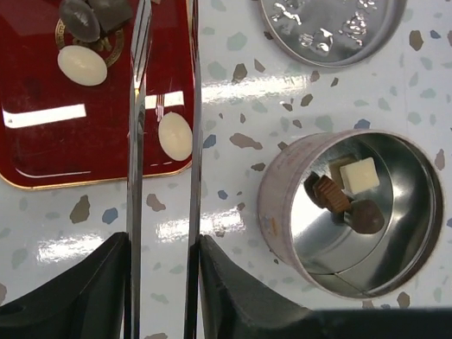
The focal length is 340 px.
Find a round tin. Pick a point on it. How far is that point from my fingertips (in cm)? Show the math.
Where the fingertips would meet: at (162, 240), depth ≈ 14.8 cm
Round tin: at (332, 21), depth ≈ 30.2 cm
Ahead = object depth − fingertip depth = 30.2 − 14.8 = 15.4 cm
Right of the fingertips ≈ 14.5 cm
Down from the fingertips ≈ -17.2 cm
Total distance = √(ahead² + right² + down²) = √(15.4² + 14.5² + (-17.2)²) = 27.3 cm
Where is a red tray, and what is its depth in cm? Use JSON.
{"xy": [57, 131], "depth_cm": 28.1}
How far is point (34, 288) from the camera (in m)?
0.293
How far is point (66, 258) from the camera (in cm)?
29.4
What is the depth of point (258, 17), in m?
0.295
